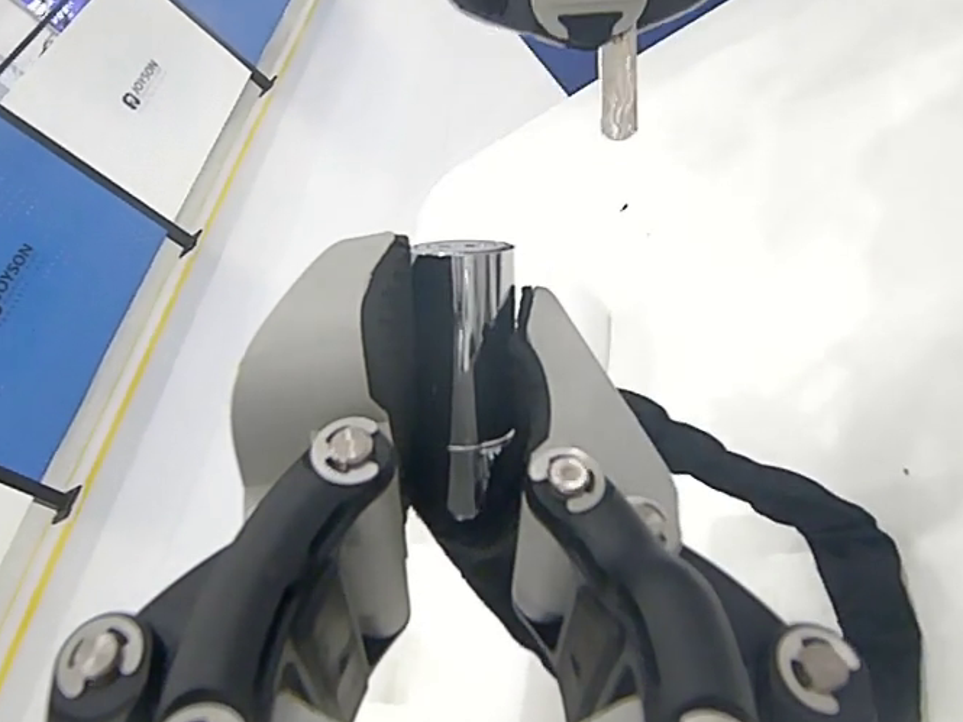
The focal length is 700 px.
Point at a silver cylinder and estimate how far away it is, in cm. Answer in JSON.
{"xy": [464, 281], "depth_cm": 11.2}
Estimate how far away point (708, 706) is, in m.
0.063
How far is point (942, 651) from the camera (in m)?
0.251
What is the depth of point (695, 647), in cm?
6.7
